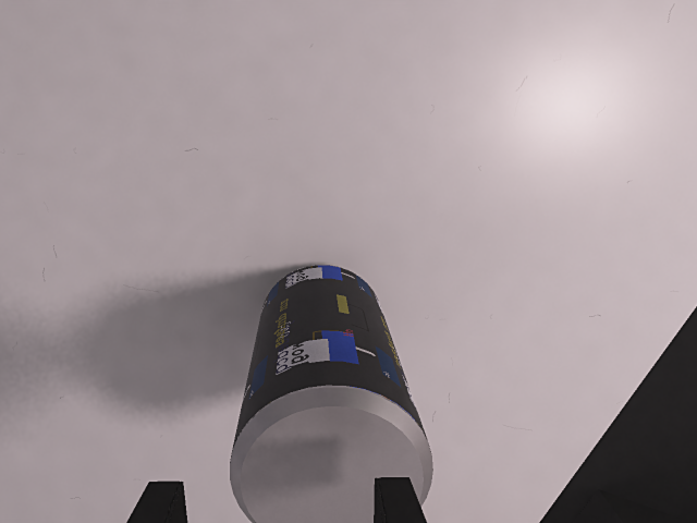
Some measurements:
Point (612, 117) sits deeper in the scene than the can located at (325, 405), by four inches.
Measured from the camera, point (426, 325) is eleven inches away.
Relative to the camera, point (12, 343) sits at a depth of ten inches.
